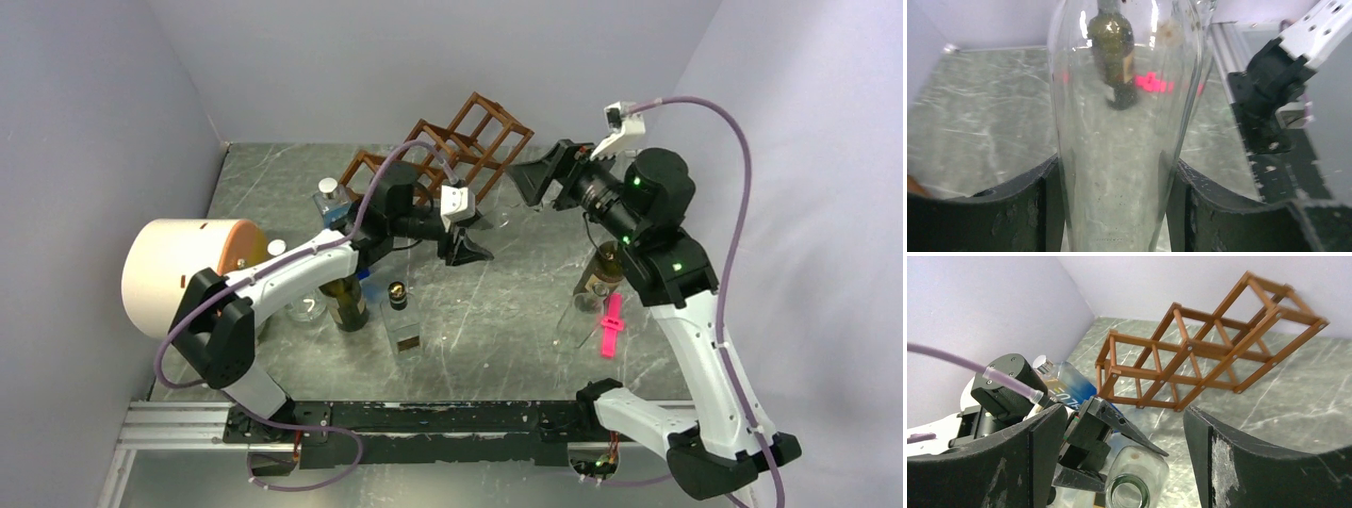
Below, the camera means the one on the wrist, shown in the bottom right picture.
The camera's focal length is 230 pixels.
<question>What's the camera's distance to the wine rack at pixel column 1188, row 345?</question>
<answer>41.8 centimetres</answer>
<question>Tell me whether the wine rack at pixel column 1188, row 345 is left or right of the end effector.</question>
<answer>right</answer>
